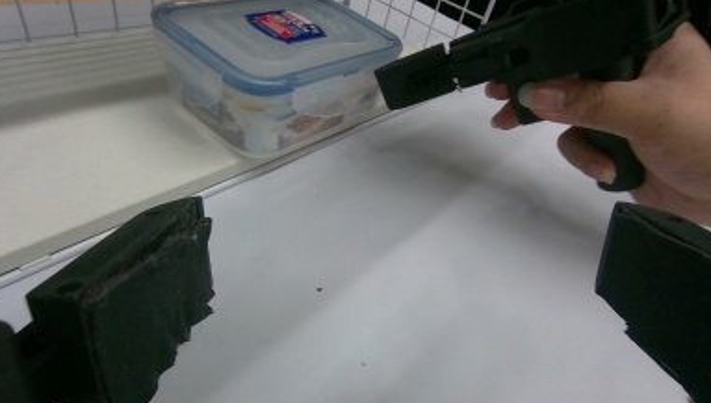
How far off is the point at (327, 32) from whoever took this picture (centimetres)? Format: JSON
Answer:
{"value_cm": 22.8}
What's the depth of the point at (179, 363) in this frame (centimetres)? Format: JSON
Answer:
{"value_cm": 14.8}
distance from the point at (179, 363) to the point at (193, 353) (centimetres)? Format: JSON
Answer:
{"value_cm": 0.6}
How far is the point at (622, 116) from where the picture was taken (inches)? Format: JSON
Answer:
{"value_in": 6.8}
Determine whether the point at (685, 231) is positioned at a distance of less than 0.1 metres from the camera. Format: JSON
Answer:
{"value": true}
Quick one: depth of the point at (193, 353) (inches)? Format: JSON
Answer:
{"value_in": 6.0}
